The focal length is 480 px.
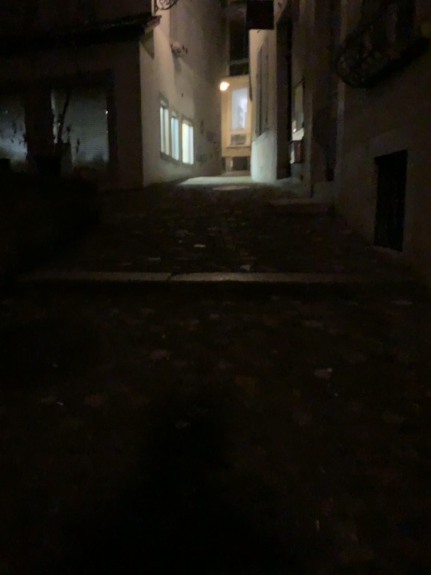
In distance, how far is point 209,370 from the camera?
7.60ft

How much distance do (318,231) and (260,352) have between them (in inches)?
94.7

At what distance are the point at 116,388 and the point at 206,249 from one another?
203cm

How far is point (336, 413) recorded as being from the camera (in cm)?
201

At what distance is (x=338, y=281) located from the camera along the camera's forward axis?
3.26 metres

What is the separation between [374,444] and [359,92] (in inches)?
140

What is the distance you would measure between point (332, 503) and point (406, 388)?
0.79 m

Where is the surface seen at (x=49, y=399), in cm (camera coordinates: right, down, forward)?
(-71, 51, 208)

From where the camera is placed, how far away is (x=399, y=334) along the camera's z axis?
2619mm

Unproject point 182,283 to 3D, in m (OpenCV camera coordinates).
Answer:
(-0.22, 0.01, 3.27)

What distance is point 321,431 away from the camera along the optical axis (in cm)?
191

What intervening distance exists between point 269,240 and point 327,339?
183cm

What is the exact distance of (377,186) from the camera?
4145mm

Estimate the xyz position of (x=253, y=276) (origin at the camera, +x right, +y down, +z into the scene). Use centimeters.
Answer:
(27, -3, 338)

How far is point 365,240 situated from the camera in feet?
14.0

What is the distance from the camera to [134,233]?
4.53 metres

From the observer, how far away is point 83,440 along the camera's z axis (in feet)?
6.05
